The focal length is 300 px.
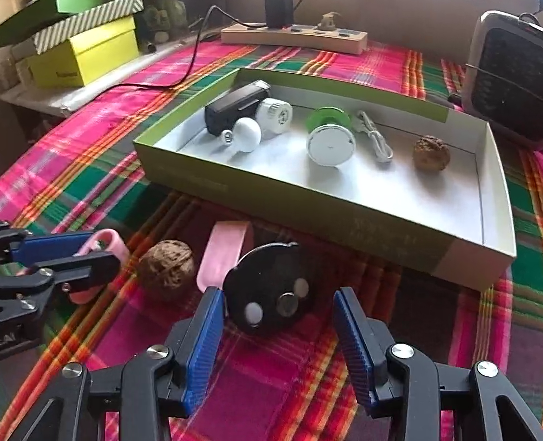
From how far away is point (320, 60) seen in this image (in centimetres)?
37.6

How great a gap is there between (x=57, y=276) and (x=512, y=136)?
39.0cm

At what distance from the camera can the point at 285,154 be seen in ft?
0.724

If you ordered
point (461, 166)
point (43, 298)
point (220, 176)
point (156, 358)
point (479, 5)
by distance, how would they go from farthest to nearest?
point (479, 5), point (461, 166), point (220, 176), point (43, 298), point (156, 358)

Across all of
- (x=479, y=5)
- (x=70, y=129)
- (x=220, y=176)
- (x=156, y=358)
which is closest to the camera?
(x=156, y=358)

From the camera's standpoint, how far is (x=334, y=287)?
14.9 centimetres

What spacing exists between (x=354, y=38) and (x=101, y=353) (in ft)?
1.590

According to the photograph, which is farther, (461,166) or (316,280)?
(461,166)

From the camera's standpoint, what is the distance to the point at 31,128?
2.500 ft

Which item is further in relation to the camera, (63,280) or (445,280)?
(445,280)

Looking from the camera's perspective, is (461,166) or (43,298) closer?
(43,298)

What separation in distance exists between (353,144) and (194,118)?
0.133 meters

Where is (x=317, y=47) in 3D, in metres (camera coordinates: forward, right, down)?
(0.415, 0.073, -0.276)

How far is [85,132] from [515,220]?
1.406 ft

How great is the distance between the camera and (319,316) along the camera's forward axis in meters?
0.139

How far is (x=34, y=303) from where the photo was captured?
0.290ft

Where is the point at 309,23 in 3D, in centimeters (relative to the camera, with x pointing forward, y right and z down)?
(54.7, 8.2, -43.3)

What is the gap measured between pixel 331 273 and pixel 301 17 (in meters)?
0.617

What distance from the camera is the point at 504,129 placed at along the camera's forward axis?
22.8 cm

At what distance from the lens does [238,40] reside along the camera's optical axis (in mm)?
461

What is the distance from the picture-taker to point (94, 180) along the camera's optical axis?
0.732ft

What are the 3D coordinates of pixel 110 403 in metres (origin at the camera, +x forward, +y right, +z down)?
(0.061, -0.044, 0.050)
